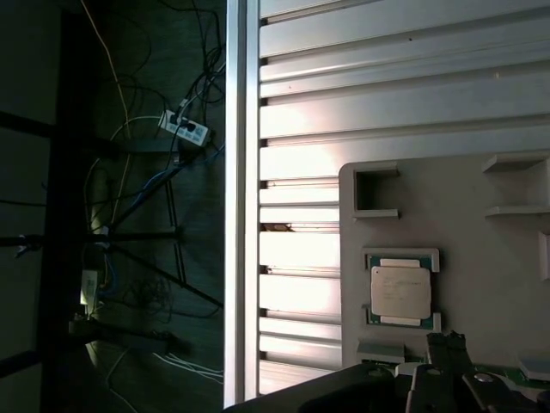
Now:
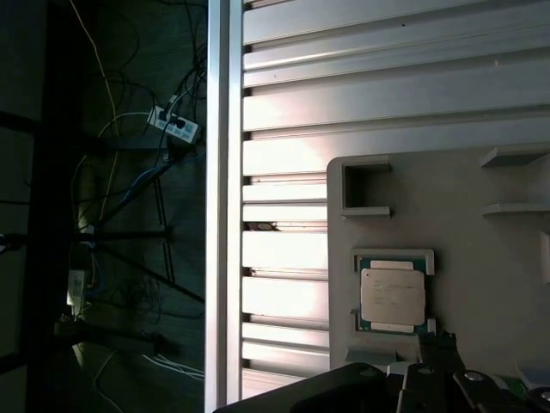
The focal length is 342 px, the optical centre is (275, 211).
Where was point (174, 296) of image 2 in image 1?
[184, 296]
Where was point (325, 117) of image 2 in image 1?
[337, 125]
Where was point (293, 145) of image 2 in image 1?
[307, 152]
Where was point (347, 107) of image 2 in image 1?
[357, 116]
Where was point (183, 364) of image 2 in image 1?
[194, 363]
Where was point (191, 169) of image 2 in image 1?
[201, 171]
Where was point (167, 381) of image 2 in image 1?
[177, 379]
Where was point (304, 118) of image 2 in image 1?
[317, 126]
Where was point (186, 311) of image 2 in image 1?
[197, 311]
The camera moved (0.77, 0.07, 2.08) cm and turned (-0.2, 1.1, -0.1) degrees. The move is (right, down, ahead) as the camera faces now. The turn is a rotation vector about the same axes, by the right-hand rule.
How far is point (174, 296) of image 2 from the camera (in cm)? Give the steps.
Same point in image 1: (184, 296)
Lens distortion: small
Without the rotation = (184, 296) rotated by (0.2, -1.1, 0.1) degrees = (177, 295)
Shift in x = 177 - 174 = 3 px, too small to triangulate
Depth by eye ≈ 123.9 cm
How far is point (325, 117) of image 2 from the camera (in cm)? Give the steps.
Same point in image 1: (337, 125)
Lens distortion: small
Without the rotation = (337, 125) rotated by (0.2, -1.1, 0.1) degrees = (330, 124)
Shift in y = 124 - 117 = 7 px, too small to triangulate
Depth by eye ≈ 26.8 cm
